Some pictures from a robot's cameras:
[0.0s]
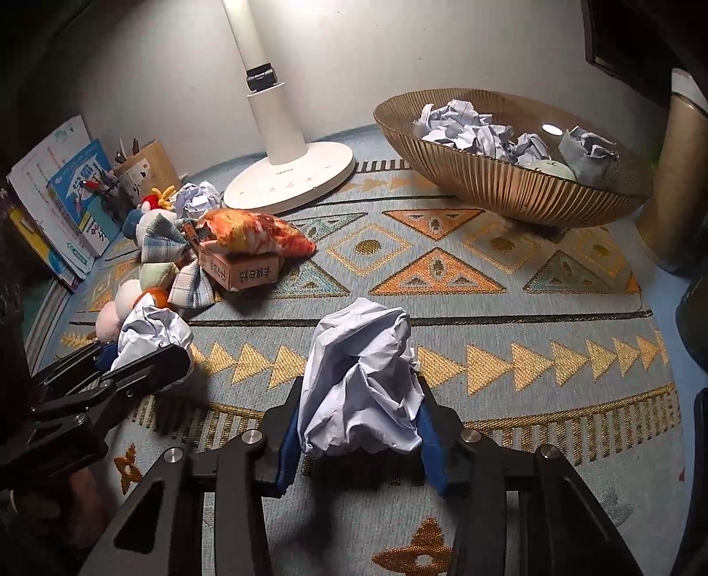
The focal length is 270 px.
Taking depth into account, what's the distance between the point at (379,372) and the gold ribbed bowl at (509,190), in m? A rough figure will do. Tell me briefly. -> 0.13 m or so.
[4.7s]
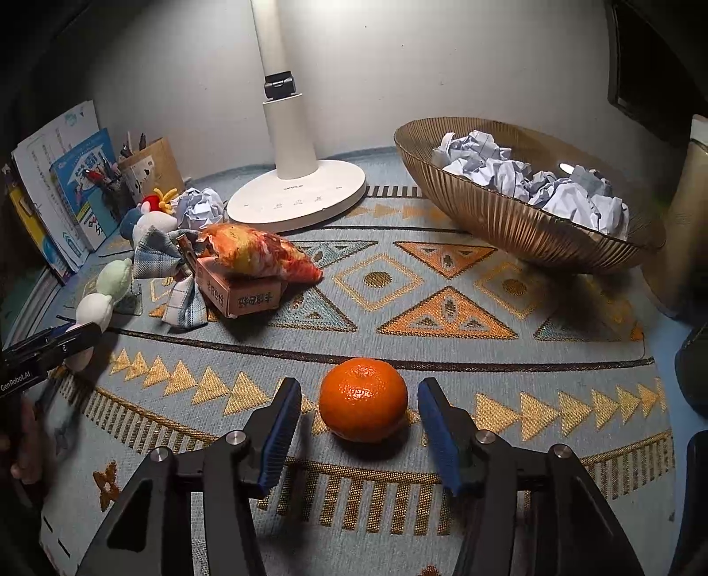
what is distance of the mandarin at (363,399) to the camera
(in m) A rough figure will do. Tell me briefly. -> Looks like 0.10 m.
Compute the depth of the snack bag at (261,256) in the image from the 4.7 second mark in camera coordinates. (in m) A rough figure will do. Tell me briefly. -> Looks like 0.15 m.
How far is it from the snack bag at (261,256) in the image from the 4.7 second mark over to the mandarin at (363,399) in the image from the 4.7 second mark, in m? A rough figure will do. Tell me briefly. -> roughly 0.10 m
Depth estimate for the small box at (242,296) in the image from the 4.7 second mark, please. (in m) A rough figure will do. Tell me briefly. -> 0.15 m or so.
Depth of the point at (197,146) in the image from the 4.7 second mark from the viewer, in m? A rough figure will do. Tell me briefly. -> That's 0.33 m.
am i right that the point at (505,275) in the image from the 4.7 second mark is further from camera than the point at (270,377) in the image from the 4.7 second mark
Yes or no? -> yes
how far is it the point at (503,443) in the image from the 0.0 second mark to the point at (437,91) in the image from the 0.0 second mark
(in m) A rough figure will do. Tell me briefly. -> Approximately 0.36 m.
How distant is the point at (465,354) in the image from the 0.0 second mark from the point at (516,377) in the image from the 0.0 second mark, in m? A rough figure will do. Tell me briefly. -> About 0.03 m, straight-line.
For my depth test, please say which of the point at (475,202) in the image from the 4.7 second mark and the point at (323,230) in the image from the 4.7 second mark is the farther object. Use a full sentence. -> I think the point at (323,230) in the image from the 4.7 second mark.
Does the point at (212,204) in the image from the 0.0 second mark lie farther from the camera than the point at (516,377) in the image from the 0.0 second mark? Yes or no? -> yes
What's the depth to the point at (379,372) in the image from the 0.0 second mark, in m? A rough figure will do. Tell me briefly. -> 0.09 m.
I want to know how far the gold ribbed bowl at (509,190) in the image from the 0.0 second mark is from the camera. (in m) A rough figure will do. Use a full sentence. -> The gold ribbed bowl at (509,190) in the image from the 0.0 second mark sits about 0.13 m away.
